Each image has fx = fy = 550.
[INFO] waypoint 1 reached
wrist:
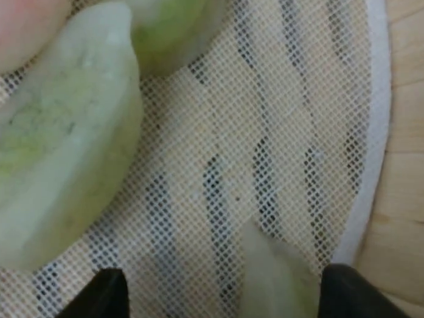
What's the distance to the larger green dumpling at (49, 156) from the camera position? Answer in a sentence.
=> The z-distance from the camera to the larger green dumpling at (49, 156) is 11.1 cm.
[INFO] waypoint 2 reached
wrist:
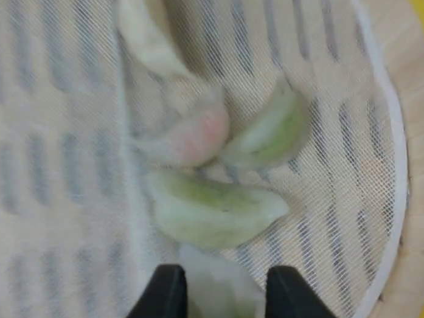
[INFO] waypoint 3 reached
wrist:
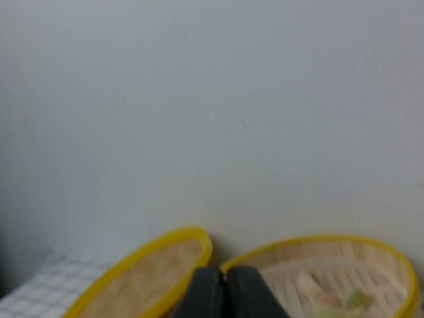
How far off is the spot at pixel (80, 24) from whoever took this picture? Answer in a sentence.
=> Measured from the camera, the spot at pixel (80, 24) is 74.1 cm away.
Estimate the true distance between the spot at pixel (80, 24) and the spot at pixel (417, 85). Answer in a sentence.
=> Measured point to point, the spot at pixel (80, 24) and the spot at pixel (417, 85) are 44.0 cm apart.
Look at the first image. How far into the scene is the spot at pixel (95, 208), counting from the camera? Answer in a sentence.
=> The picture puts the spot at pixel (95, 208) at a depth of 11.9 cm.
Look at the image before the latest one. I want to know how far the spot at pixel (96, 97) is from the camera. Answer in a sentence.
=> Along the camera's viewing axis, the spot at pixel (96, 97) is 24.0 cm out.
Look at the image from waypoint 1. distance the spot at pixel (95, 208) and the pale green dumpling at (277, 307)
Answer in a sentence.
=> The spot at pixel (95, 208) and the pale green dumpling at (277, 307) sit about 5.1 cm from each other.
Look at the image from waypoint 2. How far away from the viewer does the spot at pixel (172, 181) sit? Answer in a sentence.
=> Along the camera's viewing axis, the spot at pixel (172, 181) is 24.1 cm out.
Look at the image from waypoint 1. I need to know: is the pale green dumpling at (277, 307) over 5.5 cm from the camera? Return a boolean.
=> true
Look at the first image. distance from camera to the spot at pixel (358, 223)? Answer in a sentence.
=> Along the camera's viewing axis, the spot at pixel (358, 223) is 15.2 cm out.
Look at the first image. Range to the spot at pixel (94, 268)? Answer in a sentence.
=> The range from the camera to the spot at pixel (94, 268) is 13.1 cm.
